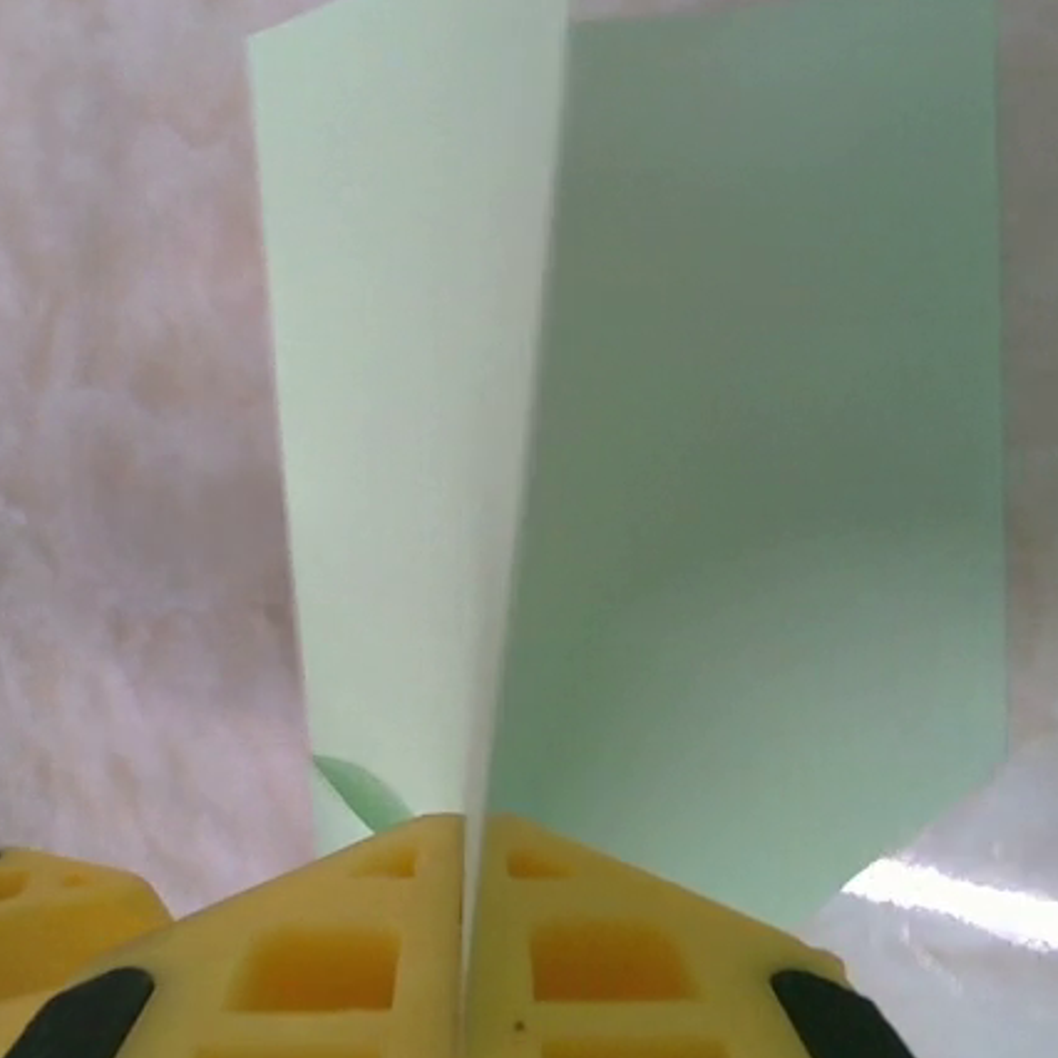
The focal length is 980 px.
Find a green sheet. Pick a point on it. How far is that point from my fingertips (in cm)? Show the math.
Where the fingertips would meet: pixel (469, 864), depth ≈ 9.3 cm
Green sheet: pixel (751, 694), depth ≈ 13.6 cm
Forward = object depth − fingertip depth = 13.6 − 9.3 = 4.3 cm
Right of the fingertips ≈ 4.0 cm
Down from the fingertips ≈ -0.8 cm
Distance = √(forward² + right² + down²) = √(4.3² + 4.0² + (-0.8)²) = 5.9 cm
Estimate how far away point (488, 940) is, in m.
0.07
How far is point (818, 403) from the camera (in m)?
0.12
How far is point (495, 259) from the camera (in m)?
0.16
